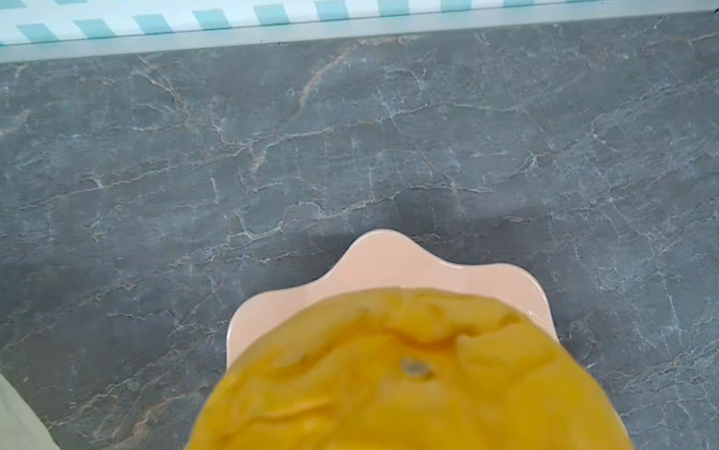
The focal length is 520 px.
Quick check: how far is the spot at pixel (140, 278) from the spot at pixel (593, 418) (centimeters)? Looks like 41.9 centimeters.
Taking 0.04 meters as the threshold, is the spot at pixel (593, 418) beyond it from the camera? yes
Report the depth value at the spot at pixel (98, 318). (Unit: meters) Its depth is about 0.431 meters.
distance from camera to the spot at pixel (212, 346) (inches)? About 16.1 inches.
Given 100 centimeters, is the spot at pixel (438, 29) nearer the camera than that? yes
